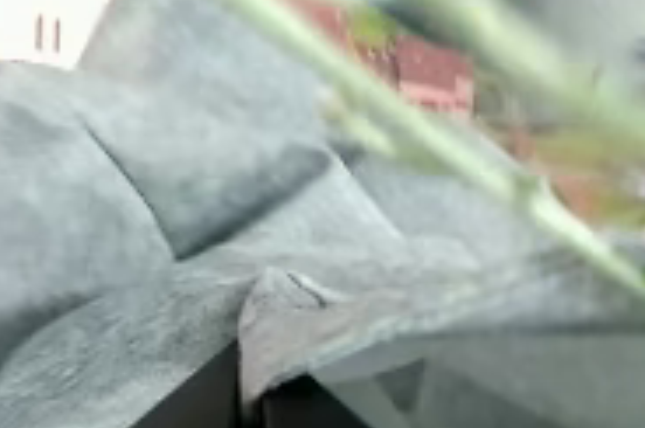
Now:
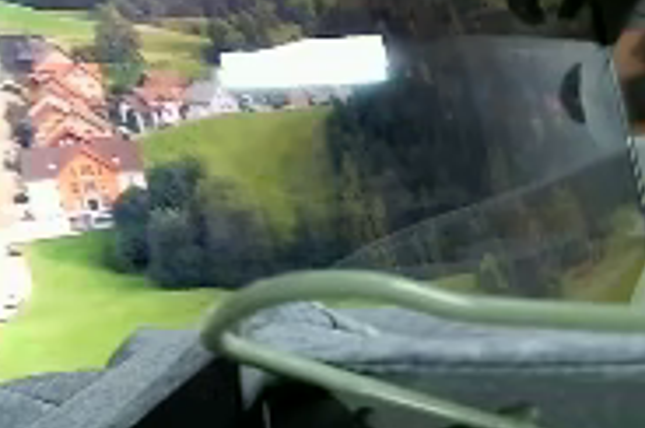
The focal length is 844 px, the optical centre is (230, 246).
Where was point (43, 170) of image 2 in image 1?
out of view
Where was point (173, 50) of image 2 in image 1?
out of view
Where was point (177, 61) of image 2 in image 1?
out of view
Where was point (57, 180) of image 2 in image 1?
out of view
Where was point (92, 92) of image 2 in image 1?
out of view
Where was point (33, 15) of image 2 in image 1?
out of view
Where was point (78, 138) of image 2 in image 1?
out of view
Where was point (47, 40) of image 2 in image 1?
out of view
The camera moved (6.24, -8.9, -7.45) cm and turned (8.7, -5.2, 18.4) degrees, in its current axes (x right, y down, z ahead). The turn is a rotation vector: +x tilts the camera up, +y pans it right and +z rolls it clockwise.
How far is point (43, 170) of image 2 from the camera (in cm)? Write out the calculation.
Same point in image 1: out of view, so can't triangulate
Estimated depth ~ 44.9 cm
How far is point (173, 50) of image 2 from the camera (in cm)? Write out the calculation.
Same point in image 1: out of view, so can't triangulate
Estimated depth ~ 52.7 cm
